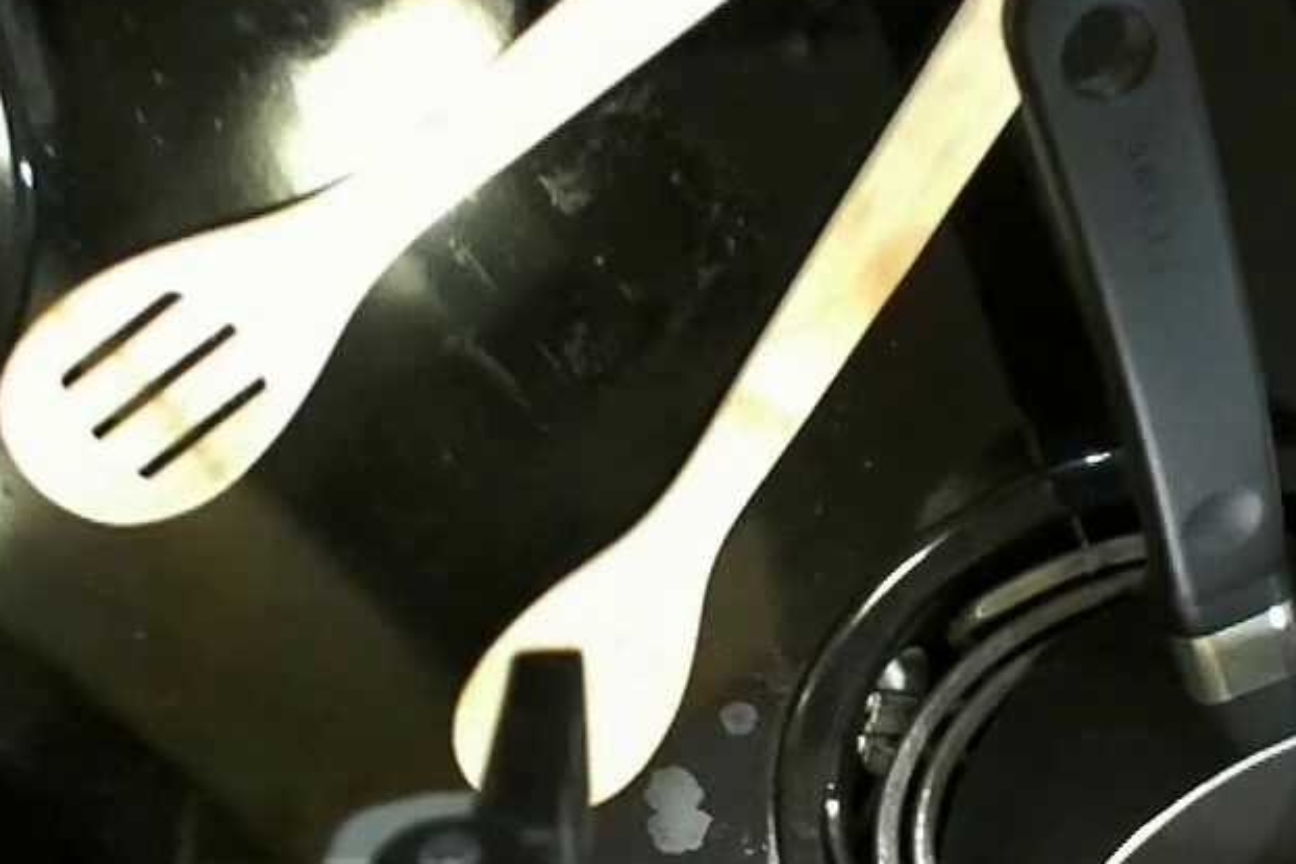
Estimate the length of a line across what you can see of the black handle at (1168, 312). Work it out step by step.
True size ≈ 3.2 cm
Edges: (1089, 331), (1244, 295)
Apparent size = √((1244 - 1089)² + (331 - 295)²) = 159 px
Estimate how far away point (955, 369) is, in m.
0.414
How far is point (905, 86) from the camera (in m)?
0.377
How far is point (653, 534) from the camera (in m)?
0.422
